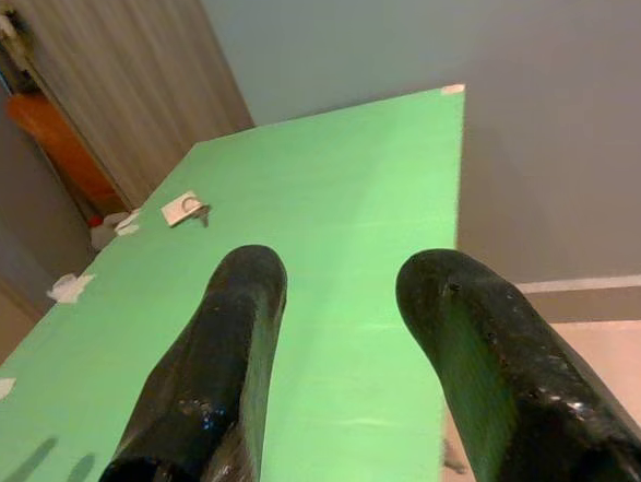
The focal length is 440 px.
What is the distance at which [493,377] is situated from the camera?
6.6 cm

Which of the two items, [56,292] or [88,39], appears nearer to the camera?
[56,292]

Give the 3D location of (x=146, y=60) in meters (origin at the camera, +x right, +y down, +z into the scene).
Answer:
(-0.351, -0.364, 0.886)

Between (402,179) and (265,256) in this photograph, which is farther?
(402,179)

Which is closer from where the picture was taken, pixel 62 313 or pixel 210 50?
pixel 62 313

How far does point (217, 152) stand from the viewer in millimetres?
762

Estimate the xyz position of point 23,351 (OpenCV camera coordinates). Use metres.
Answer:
(-0.333, 0.124, 0.489)

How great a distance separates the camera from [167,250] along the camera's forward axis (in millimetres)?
542

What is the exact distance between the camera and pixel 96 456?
0.333 metres

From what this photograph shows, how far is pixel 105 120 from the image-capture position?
39.49 inches

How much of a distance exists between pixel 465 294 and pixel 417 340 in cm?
2.6

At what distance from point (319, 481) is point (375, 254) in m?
0.201

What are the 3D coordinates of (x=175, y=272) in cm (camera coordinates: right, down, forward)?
(-16.4, 3.6, 49.6)

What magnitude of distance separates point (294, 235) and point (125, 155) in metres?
0.761

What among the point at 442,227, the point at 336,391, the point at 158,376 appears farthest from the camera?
the point at 442,227

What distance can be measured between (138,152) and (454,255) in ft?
3.546

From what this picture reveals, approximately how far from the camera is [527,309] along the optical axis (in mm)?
71

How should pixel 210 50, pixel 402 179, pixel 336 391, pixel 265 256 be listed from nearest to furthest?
pixel 265 256, pixel 336 391, pixel 402 179, pixel 210 50

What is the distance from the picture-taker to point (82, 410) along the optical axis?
0.379m

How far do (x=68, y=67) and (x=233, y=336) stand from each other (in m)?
1.085

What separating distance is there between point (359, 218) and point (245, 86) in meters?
0.396

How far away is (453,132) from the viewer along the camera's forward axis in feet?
1.747

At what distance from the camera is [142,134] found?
100.7cm
